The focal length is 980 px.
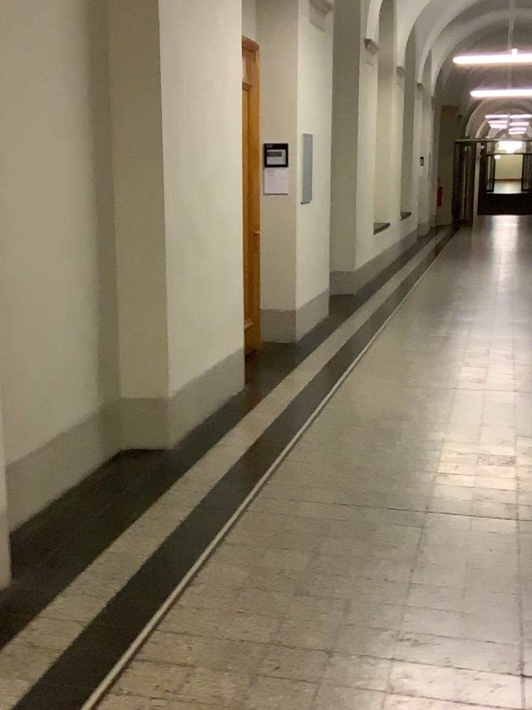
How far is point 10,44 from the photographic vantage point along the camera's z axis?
4104 millimetres

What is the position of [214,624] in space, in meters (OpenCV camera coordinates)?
(-0.18, 0.93, 3.38)

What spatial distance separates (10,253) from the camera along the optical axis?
4105mm

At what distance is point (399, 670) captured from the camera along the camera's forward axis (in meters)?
3.06

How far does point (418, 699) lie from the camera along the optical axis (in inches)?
114

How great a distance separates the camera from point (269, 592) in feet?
11.9

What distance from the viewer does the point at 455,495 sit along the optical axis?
4.67 metres

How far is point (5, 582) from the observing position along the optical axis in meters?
3.69

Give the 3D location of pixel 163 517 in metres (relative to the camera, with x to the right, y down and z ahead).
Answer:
(-0.45, 0.72, 4.33)

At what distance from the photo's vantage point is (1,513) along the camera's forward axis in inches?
148

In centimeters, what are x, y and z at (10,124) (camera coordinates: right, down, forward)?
(-106, -96, 409)

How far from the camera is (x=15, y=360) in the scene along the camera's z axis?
421 centimetres
